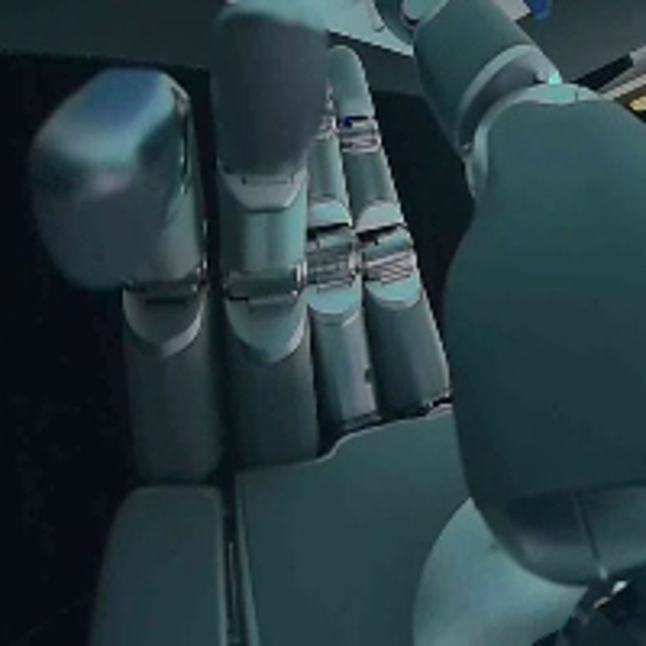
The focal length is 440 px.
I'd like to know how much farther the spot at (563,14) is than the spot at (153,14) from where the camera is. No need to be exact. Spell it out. Eleven centimetres.
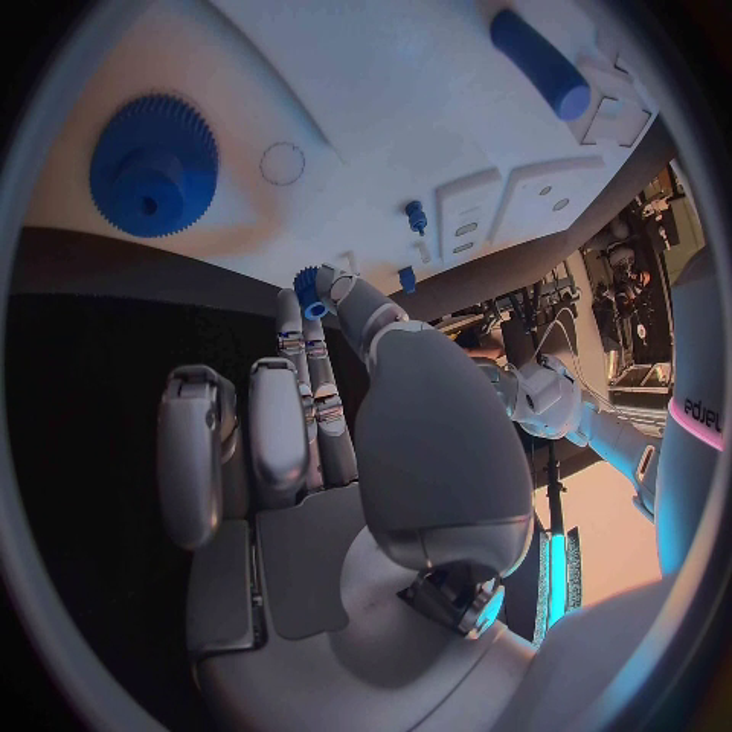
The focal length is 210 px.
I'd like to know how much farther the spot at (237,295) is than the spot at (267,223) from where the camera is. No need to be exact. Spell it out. Eight centimetres.
